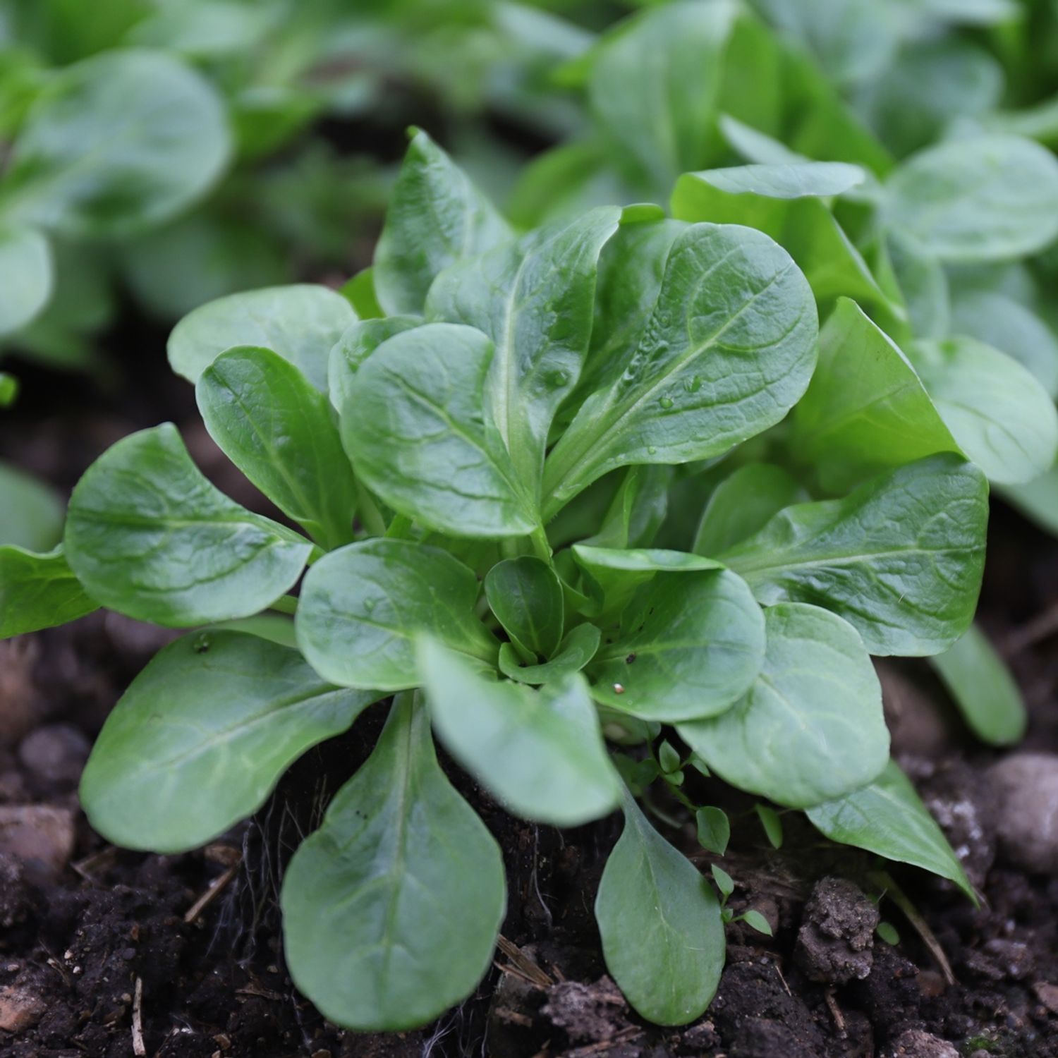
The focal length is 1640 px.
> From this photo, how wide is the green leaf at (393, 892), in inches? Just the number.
1.1
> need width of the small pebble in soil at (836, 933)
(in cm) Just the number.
1.0
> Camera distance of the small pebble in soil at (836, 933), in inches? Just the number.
8.8
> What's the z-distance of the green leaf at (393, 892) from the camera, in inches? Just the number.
8.0
